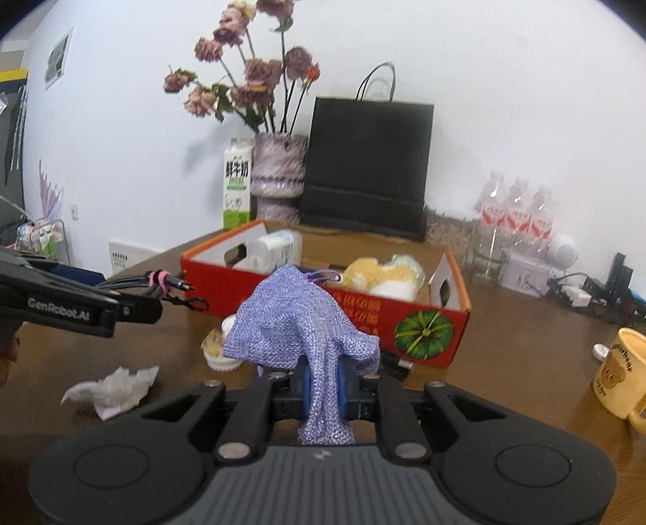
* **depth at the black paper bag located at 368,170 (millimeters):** 561
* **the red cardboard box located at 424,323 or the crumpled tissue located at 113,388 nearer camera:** crumpled tissue
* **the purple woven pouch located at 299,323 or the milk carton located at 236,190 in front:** purple woven pouch
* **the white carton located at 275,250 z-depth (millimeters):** 434
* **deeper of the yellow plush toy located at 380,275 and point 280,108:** point 280,108
